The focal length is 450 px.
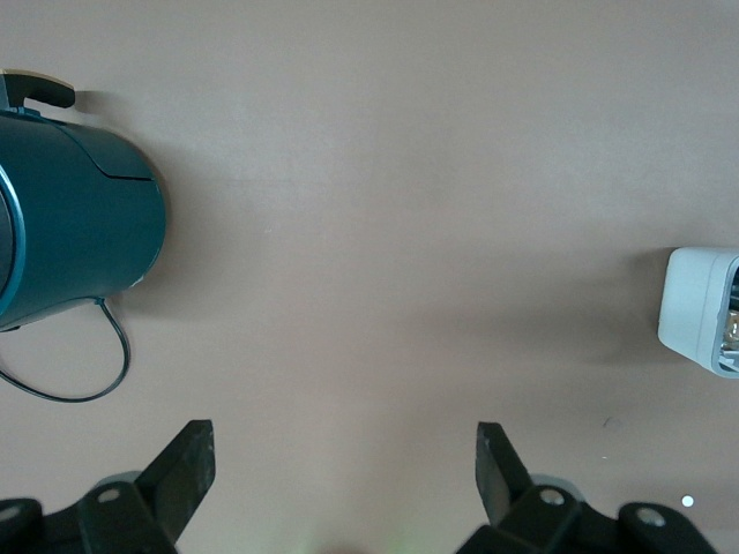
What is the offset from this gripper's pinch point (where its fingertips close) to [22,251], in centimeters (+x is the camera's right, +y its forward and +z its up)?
(-29.0, 21.6, 8.9)

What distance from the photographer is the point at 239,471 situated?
2.253 feet

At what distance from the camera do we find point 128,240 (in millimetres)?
532

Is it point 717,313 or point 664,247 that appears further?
point 664,247

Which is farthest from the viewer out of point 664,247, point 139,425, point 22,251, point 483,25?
point 139,425

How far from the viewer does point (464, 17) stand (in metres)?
0.567

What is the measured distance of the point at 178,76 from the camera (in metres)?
0.587

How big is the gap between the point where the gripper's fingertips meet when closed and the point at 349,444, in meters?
0.543

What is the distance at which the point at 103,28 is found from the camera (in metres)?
0.578

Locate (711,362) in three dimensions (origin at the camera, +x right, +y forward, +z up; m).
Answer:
(0.403, 0.527, -0.096)

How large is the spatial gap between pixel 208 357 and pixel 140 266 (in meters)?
0.162

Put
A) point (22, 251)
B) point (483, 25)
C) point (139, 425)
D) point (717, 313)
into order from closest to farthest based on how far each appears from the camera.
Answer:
1. point (22, 251)
2. point (717, 313)
3. point (483, 25)
4. point (139, 425)

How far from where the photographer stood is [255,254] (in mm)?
627

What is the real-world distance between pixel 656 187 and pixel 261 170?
0.534m

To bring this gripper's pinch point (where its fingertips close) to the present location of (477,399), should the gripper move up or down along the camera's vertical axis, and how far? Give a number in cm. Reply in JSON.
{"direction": "down", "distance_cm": 11.1}

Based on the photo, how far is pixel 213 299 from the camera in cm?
64.0

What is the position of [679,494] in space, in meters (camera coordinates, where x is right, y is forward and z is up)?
(0.469, 0.679, -0.326)

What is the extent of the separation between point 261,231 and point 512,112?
372 mm

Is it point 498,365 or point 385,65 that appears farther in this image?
point 498,365

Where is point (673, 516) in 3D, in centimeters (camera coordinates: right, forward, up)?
(6.4, 9.4, -5.0)

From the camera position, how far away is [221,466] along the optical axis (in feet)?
2.250

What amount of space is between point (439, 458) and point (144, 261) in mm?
507

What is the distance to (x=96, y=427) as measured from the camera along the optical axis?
679mm

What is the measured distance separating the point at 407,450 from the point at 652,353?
38.5 centimetres

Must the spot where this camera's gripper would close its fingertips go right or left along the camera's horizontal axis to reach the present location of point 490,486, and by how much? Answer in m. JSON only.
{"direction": "right", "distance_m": 0.047}

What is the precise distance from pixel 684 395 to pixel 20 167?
2.791 feet

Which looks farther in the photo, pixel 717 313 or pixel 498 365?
pixel 498 365
